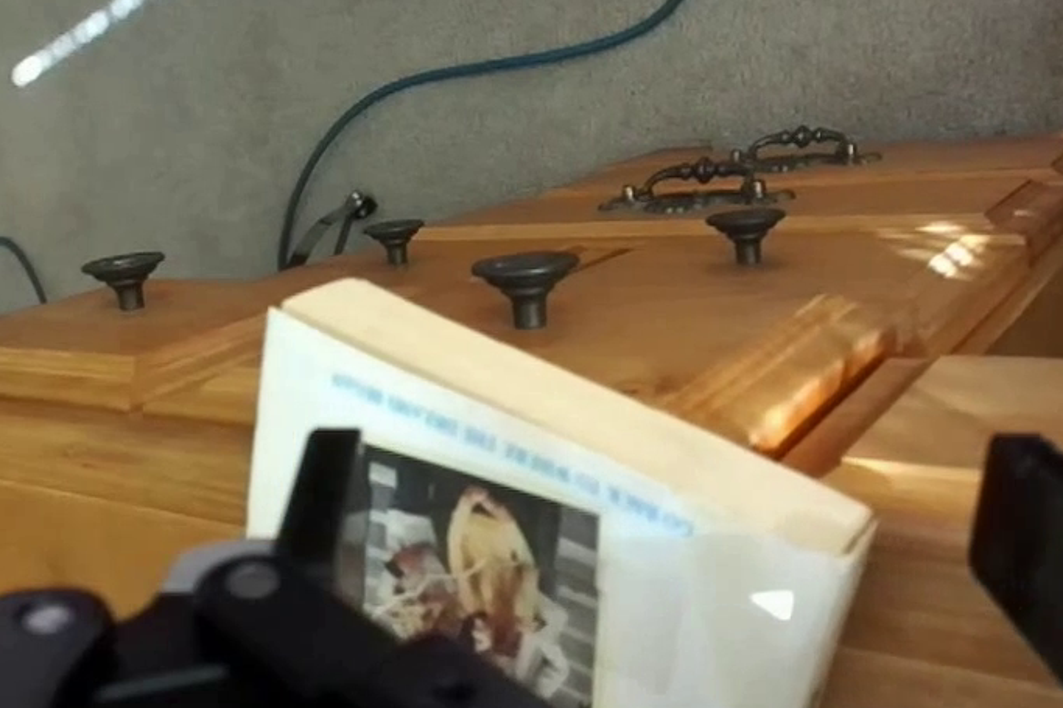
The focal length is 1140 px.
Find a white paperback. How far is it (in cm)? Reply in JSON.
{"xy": [590, 542], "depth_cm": 17.3}
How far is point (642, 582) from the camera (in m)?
0.17
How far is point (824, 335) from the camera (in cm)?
30.7
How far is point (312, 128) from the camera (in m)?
1.26
